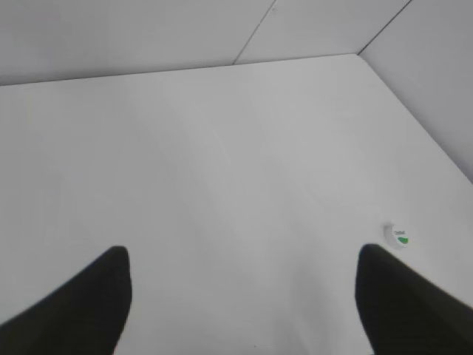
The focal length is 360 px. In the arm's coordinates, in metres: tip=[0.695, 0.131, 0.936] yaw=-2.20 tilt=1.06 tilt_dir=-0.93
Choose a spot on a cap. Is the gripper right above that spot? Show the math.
Cap: at (398, 237)
Going straight down, the gripper lands at: (115, 346)
Error right in the picture ≈ 0.332 m
Error up in the picture ≈ 0.155 m
Picture right, in the arm's axes = (cos(yaw), sin(yaw)) = (cos(-2.20), sin(-2.20)) = (-0.589, -0.808)
Picture up, in the arm's axes = (-sin(yaw), cos(yaw)) = (0.808, -0.589)
Move = error right * picture right + error up * picture up = 0.332 * (-0.589, -0.808) + 0.155 * (0.808, -0.589) = (-0.070, -0.360) m
New position = tip + move = (0.695, 0.131) + (-0.070, -0.360) = (0.625, -0.229) m
Distance to move = sqrt((-0.070)^2 + (-0.360)^2) = 0.367 m
Lined up (within 0.02 m)? 0.367 >= 0.02, so no
